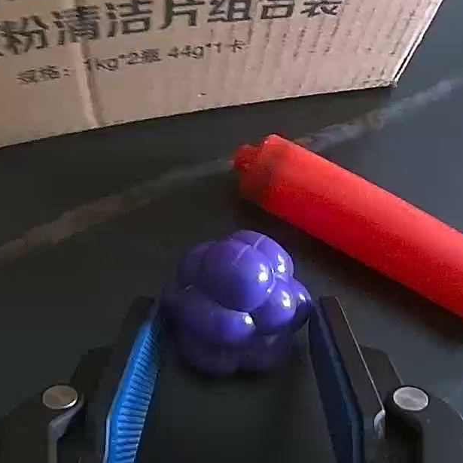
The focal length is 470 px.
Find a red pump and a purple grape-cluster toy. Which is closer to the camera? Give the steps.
Red pump: at (293, 182), depth: about 14.1 cm
Purple grape-cluster toy: at (234, 305), depth: about 10.4 cm
Depths: 10.4 < 14.1
Answer: purple grape-cluster toy
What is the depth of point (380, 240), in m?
0.136
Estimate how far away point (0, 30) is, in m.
0.112
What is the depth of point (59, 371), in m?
0.124
